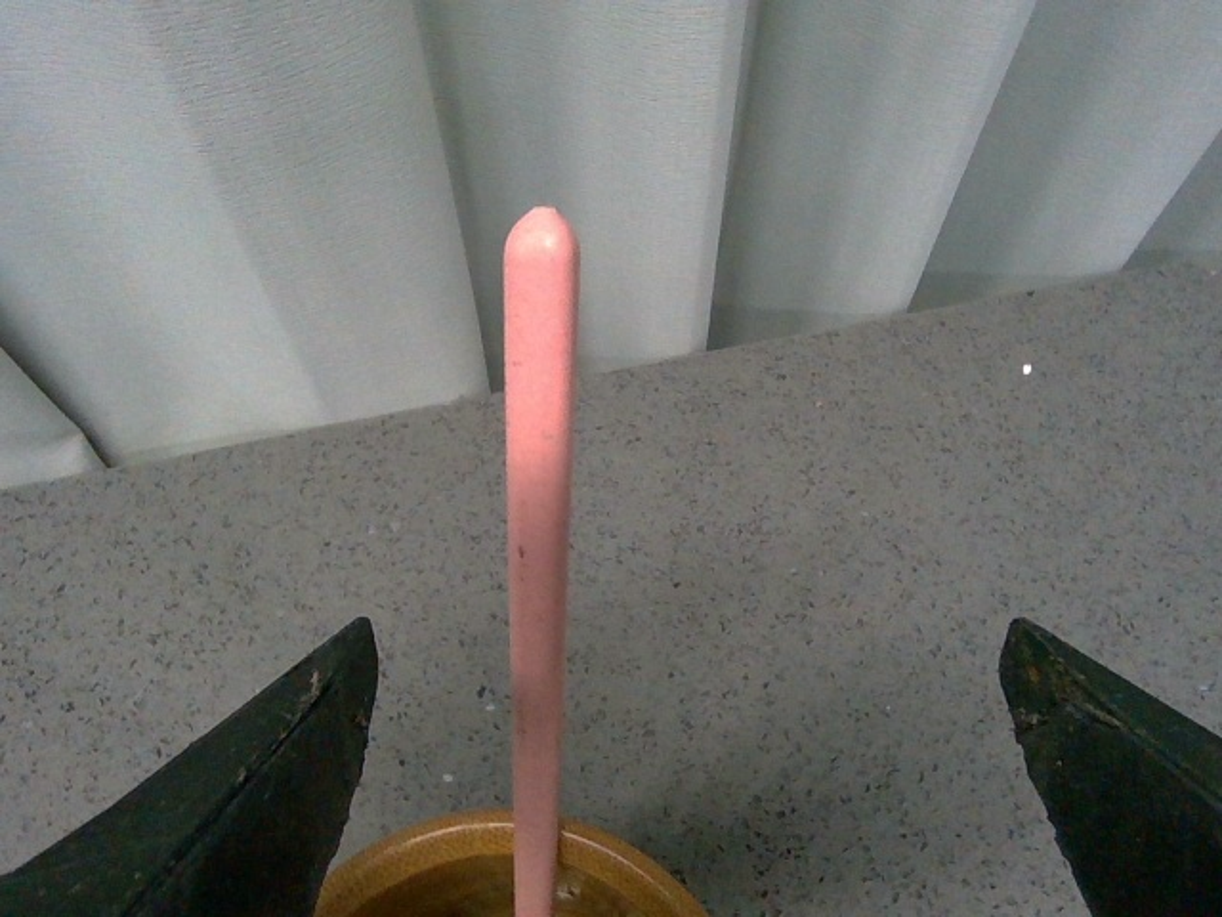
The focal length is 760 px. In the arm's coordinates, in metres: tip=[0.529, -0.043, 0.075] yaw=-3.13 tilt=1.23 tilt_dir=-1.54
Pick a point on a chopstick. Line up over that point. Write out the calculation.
Chopstick: at (539, 537)
Going straight down, the gripper lands at: (659, 901)
Error right in the picture ≈ -0.016 m
Error up in the picture ≈ 0.004 m
Picture right, in the arm's axes = (cos(yaw), sin(yaw)) = (cos(-3.13), sin(-3.13)) = (-1.000, -0.012)
Picture up, in the arm's axes = (-sin(yaw), cos(yaw)) = (0.012, -1.000)
Move = error right · picture right + error up · picture up = -0.016 · (-1.000, -0.012) + 0.004 · (0.012, -1.000) = (0.016, -0.004) m
New position = tip + move = (0.529, -0.043) + (0.016, -0.004) = (0.545, -0.047) m
Length of the move = √(0.016² + (-0.004)²) = 0.016 m
Lined up already (within 0.02 m)? 0.016 < 0.02, so yes
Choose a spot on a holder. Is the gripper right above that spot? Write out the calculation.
Holder: at (480, 877)
Going straight down, the gripper lands at: (659, 901)
Error right in the picture ≈ -0.031 m
Error up in the picture ≈ -0.019 m (as if seen from straight overhead; perspective puts the point's pixel above the landing spot)
Picture right, in the arm's axes = (cos(yaw), sin(yaw)) = (cos(-3.13), sin(-3.13)) = (-1.000, -0.012)
Picture up, in the arm's axes = (-sin(yaw), cos(yaw)) = (0.012, -1.000)
Move = error right · picture right + error up · picture up = -0.031 · (-1.000, -0.012) + (-0.019) · (0.012, -1.000) = (0.031, 0.019) m
New position = tip + move = (0.529, -0.043) + (0.031, 0.019) = (0.560, -0.024) m
Length of the move = √(0.031² + 0.019²) = 0.036 m
Lined up (within 0.02 m)? 0.036 ≥ 0.02, so no
